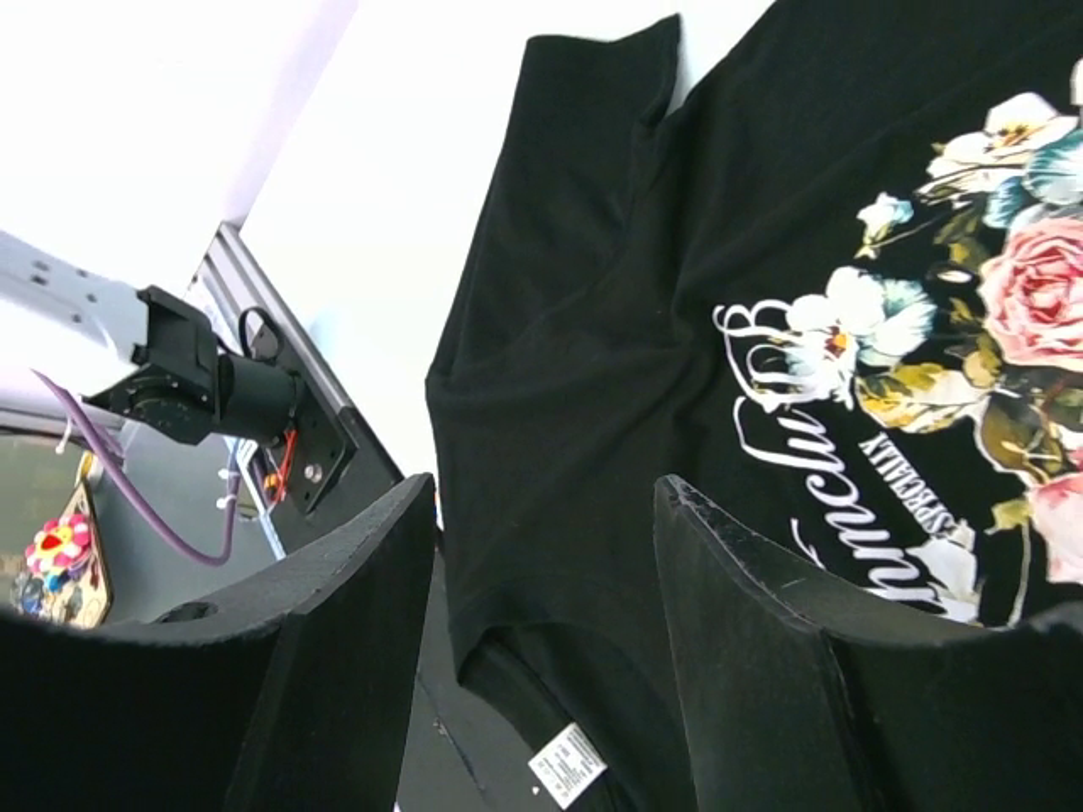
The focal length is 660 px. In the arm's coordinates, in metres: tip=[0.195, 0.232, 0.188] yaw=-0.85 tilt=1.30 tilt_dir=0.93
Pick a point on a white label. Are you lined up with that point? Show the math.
White label: at (569, 762)
Going straight down, the gripper lands at: (796, 557)
Gap right in the picture ≈ -0.118 m
Gap up in the picture ≈ -0.086 m
Picture right, in the arm's axes = (cos(yaw), sin(yaw)) = (cos(-0.85), sin(-0.85)) = (0.660, -0.751)
Picture up, in the arm's axes = (-sin(yaw), cos(yaw)) = (0.751, 0.660)
Move = gap right · picture right + gap up · picture up = -0.118 · (0.660, -0.751) + (-0.086) · (0.751, 0.660) = (-0.142, 0.032) m
Goal = tip + move = (0.195, 0.232) + (-0.142, 0.032) = (0.053, 0.264) m
Distance to move = √((-0.142)² + 0.032²) = 0.146 m
Lined up (within 0.02 m)? 0.146 ≥ 0.02, so no
